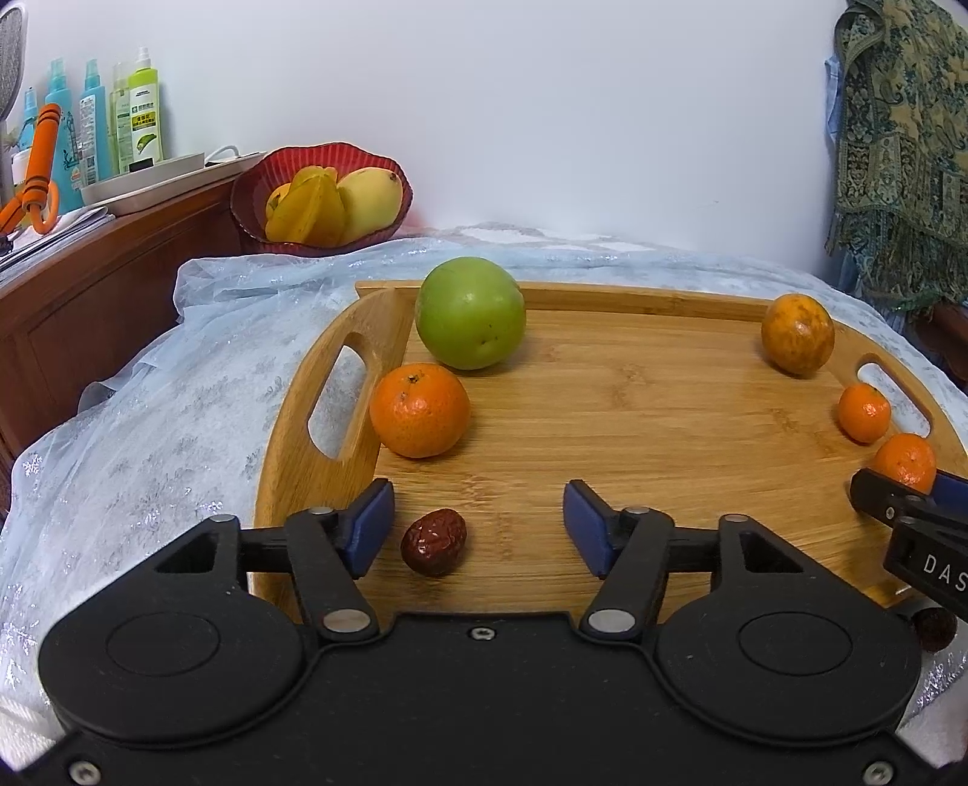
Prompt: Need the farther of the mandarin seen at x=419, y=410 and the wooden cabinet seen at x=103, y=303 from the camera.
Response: The wooden cabinet

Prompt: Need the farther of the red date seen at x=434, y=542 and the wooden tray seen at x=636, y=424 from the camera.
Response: The wooden tray

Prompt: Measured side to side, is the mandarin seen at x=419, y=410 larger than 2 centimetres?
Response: Yes

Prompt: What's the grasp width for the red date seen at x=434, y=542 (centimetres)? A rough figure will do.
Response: Roughly 2 centimetres

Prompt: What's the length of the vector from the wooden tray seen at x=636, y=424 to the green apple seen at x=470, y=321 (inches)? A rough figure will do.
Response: Roughly 4 inches

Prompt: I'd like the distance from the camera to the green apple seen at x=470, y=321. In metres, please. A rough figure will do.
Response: Roughly 0.22 metres

